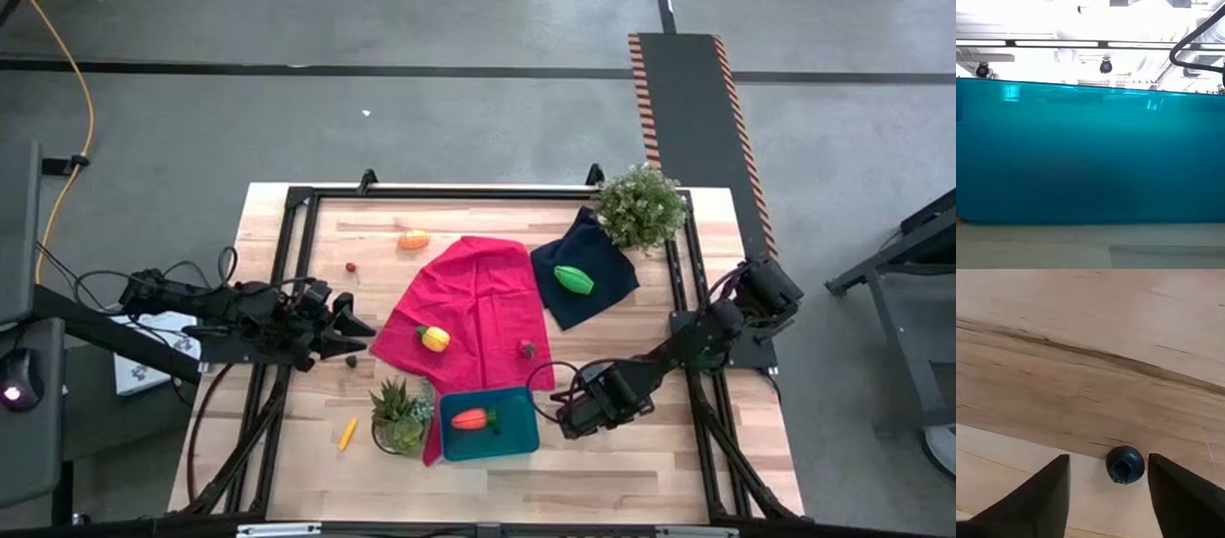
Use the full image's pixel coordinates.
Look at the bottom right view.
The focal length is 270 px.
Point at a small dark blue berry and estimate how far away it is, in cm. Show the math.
Pixel: (1124, 464)
Edges: (1125, 446), (1125, 484)
Apparent size = 484 - 446 = 38 px
True size: about 1.6 cm
Depth = focal length * true size / apparent size = 270 * 1.6 / 38 = 11.4 cm
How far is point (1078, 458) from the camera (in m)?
0.116
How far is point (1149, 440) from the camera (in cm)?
11.2
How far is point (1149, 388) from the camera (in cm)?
10.1
